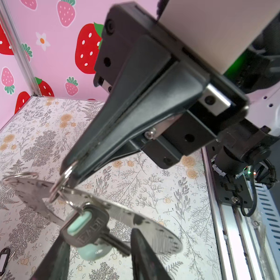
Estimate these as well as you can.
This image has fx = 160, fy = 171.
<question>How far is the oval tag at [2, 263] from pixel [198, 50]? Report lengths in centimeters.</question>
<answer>45.7 centimetres</answer>
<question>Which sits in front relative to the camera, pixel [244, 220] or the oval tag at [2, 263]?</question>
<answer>the oval tag at [2, 263]</answer>
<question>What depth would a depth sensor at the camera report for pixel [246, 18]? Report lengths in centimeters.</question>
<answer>9.1 centimetres</answer>
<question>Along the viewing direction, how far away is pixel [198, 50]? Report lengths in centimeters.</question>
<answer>10.7 centimetres</answer>
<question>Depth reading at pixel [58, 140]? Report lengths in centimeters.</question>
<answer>49.6 centimetres</answer>
